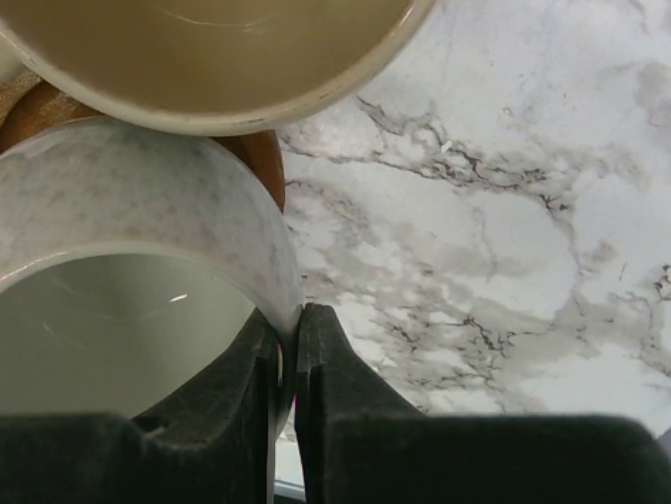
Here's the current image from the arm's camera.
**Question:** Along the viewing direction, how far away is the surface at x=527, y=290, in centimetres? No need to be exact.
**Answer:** About 25 cm.

